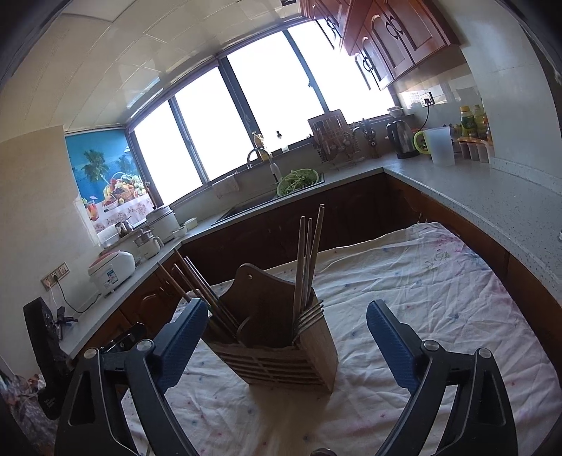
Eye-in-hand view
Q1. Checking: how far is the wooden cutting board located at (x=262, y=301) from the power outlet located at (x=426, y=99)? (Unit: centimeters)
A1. 159.0 centimeters

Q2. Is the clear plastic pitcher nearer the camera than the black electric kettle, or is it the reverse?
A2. the clear plastic pitcher

